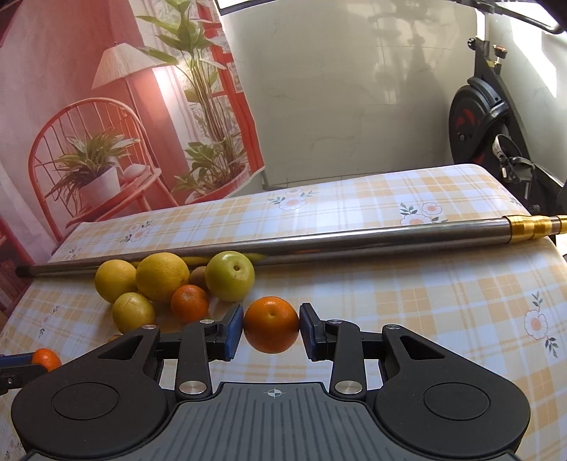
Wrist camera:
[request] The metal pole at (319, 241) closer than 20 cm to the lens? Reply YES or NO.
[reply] NO
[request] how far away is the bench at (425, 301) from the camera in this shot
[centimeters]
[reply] I'd estimate 19.5 cm.
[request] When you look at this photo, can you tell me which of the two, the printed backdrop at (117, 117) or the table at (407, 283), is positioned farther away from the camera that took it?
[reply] The printed backdrop sits farther back.
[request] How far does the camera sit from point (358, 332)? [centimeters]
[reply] It's about 8.7 cm away.
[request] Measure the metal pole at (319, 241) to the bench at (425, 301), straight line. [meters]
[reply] Straight line: 0.114 m.
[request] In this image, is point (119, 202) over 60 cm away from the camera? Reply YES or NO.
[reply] YES
